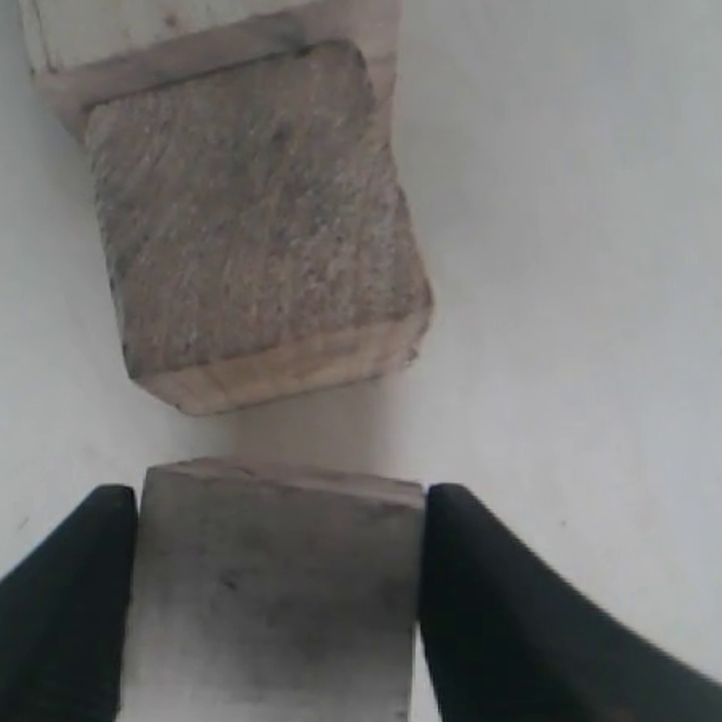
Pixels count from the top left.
Can you tell me how I should move the hand, sideways, vertically and forward or back, to get to the smallest cube at (x=275, y=620) in centimetres? -> 0.0 centimeters to the right, 0.0 centimeters down, 1.8 centimeters back
